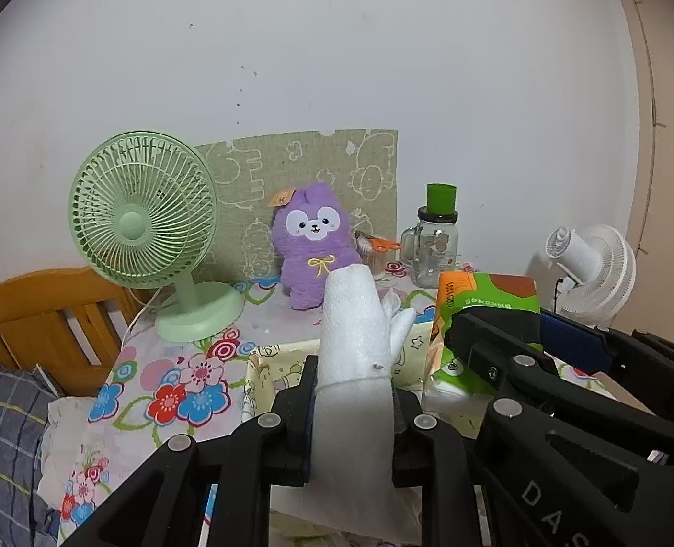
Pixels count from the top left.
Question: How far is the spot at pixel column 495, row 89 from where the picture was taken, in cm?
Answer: 50.7 centimetres

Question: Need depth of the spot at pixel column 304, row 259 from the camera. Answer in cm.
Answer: 47.4 centimetres

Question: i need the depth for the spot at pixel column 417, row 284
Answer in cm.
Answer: 53.9 centimetres

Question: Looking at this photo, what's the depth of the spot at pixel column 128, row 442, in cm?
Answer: 24.2 centimetres

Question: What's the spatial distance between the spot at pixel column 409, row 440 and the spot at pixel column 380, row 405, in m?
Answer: 0.013 metres

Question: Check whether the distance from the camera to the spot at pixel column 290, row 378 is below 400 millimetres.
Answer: Yes

